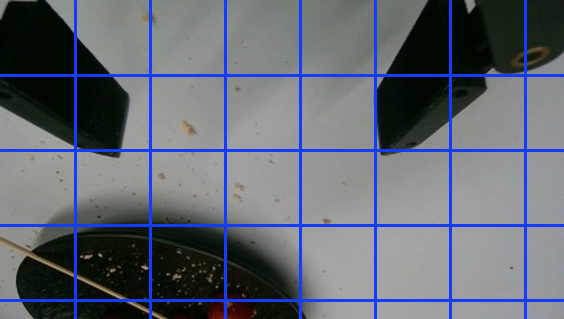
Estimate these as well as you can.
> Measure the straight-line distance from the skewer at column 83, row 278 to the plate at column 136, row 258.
0.048 m.
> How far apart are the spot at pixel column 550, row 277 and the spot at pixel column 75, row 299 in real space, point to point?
0.327 m.
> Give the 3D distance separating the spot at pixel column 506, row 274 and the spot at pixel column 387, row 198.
0.104 m.
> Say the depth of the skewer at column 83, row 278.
0.195 m.
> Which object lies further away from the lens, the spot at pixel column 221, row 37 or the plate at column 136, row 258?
The plate at column 136, row 258.
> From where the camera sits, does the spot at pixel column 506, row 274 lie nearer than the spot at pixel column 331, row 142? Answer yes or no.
No.
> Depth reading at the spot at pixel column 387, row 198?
0.155 m.
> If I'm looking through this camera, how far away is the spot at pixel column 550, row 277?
0.181 m.
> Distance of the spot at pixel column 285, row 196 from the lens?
0.159 m.
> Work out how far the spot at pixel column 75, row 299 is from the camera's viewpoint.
0.215 m.
